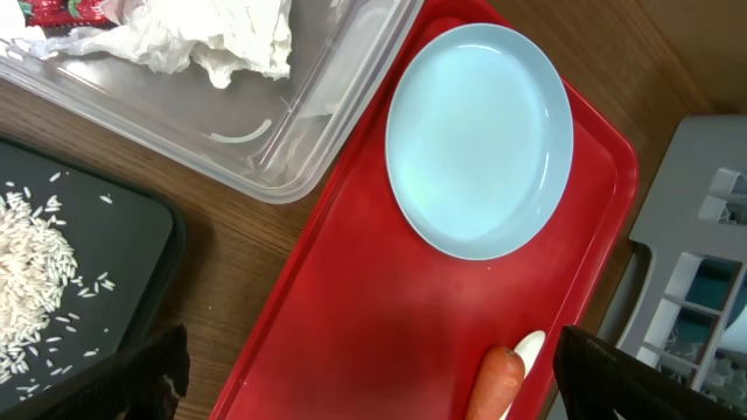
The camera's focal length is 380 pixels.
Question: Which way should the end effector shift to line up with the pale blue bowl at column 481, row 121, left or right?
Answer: right

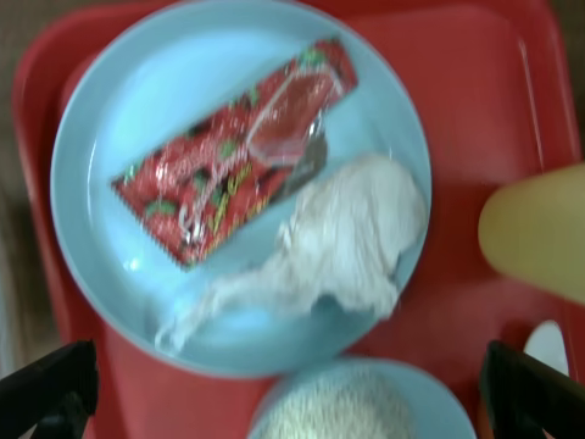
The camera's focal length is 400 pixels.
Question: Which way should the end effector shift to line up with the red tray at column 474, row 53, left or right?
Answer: right

